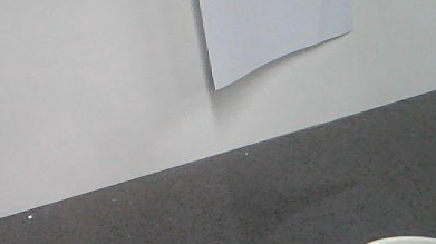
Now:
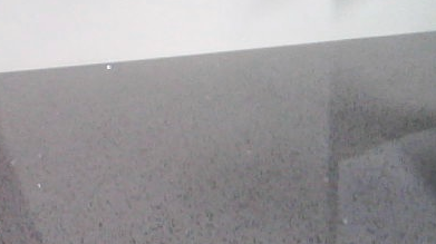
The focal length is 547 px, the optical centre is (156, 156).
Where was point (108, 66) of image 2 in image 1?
[29, 213]
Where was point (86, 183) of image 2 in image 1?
out of view
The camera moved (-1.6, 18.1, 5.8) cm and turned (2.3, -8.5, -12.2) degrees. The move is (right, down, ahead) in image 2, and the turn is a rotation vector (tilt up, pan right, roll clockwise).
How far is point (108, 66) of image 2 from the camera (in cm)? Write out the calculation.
In image 1: (29, 213)
Lens distortion: small
With the camera's turn undone = (29, 213) rotated by (-2.3, 8.5, 12.2) degrees = (100, 214)
Parallax in y = 214 - 66 = 148 px
Pixels from centre = 214 - 156 = 58 px
Depth = (focal length * move down - pixels from centre * move ahead) / parallax = (547 * 18.1 - 58 * 5.8) / 148 = (9900.7 - 336.4) / 148 = 9564.3 / 148 = 64.6 cm
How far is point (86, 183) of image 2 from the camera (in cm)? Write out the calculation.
In image 1: out of view, so can't triangulate
Estimated depth: about 38.1 cm
